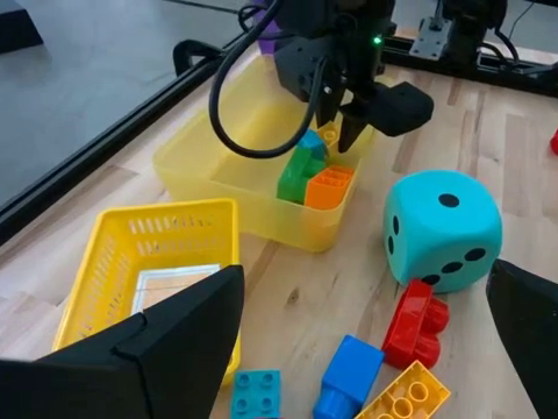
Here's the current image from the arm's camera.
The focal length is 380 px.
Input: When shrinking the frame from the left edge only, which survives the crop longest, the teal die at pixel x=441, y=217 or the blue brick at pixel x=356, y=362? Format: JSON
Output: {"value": "the teal die"}
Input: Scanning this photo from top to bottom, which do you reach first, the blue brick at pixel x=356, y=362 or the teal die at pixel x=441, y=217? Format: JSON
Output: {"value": "the teal die"}
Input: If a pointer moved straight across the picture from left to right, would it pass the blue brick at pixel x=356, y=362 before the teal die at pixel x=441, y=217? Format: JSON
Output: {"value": "yes"}
